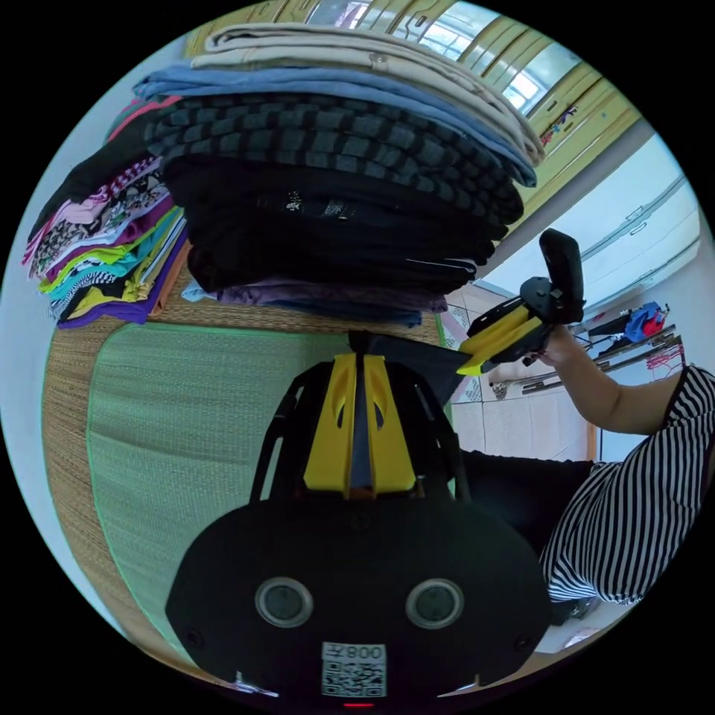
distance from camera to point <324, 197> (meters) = 0.2
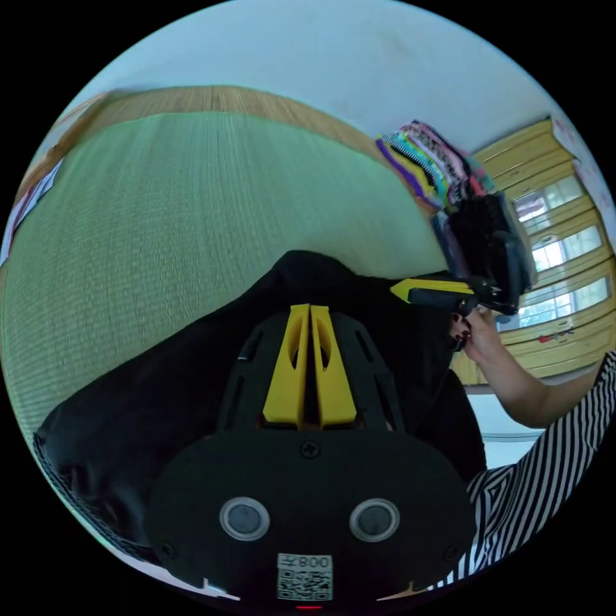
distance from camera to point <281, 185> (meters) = 0.4
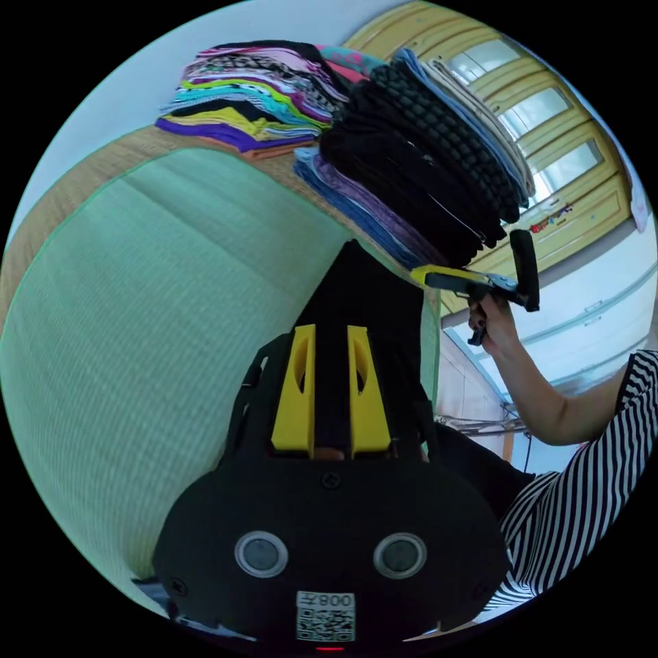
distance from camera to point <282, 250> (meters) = 0.4
